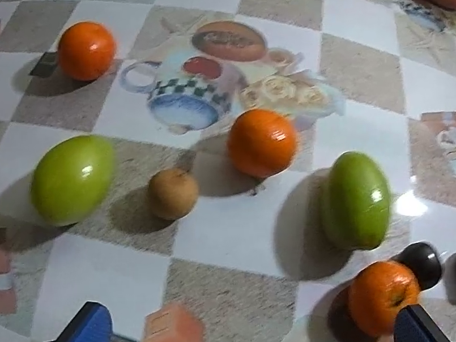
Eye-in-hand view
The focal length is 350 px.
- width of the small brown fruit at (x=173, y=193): 25 mm.
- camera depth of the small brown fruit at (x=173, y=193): 160 mm.
